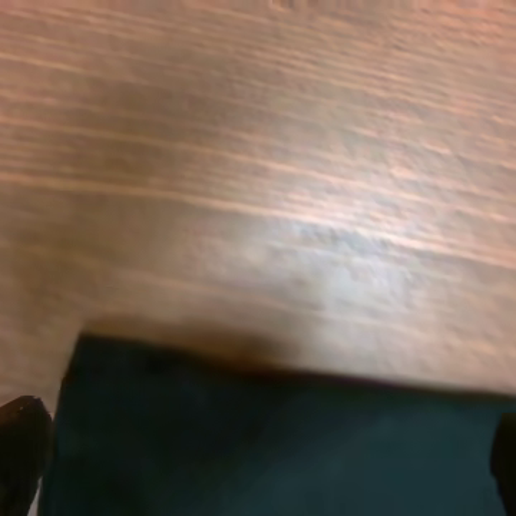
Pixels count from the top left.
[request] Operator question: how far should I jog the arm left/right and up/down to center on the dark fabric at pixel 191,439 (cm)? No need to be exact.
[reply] left: 3 centimeters; down: 8 centimeters
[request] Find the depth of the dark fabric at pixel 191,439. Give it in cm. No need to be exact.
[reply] about 19 centimeters
